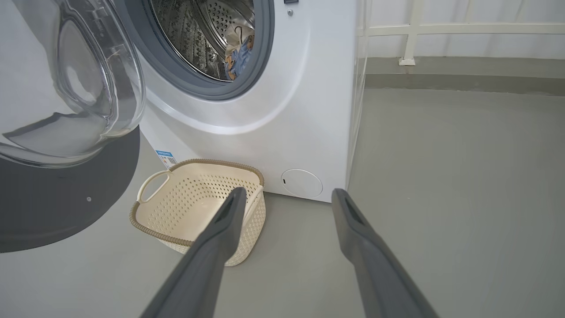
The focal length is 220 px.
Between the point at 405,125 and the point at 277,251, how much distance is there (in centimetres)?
62.6

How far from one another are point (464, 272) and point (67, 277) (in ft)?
2.88

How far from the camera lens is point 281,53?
358 mm

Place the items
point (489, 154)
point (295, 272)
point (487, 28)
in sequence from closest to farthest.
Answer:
point (295, 272)
point (489, 154)
point (487, 28)

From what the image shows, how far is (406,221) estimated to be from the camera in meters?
0.49

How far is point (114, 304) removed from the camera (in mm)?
444

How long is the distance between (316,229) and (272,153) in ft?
0.67

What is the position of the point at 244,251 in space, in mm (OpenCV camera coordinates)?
(-80, 193, 448)

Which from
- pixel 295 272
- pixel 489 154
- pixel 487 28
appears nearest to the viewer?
pixel 295 272

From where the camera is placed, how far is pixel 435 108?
838 mm

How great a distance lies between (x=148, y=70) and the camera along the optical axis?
1.549 feet

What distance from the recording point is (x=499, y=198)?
0.49m

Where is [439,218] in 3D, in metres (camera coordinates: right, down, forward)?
(0.348, 0.136, 0.482)

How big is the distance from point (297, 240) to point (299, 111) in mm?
289

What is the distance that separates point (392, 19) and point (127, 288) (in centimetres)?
127.8

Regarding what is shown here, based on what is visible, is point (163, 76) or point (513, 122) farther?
point (513, 122)

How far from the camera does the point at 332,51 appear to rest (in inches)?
12.36

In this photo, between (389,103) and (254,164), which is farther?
(389,103)

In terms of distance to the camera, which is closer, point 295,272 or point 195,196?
point 295,272

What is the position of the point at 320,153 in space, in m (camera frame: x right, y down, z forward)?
(0.077, -0.009, 0.448)

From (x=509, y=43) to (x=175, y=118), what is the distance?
4.416 feet

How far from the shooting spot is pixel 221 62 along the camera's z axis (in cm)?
56.4

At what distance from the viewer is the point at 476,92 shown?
2.906 feet
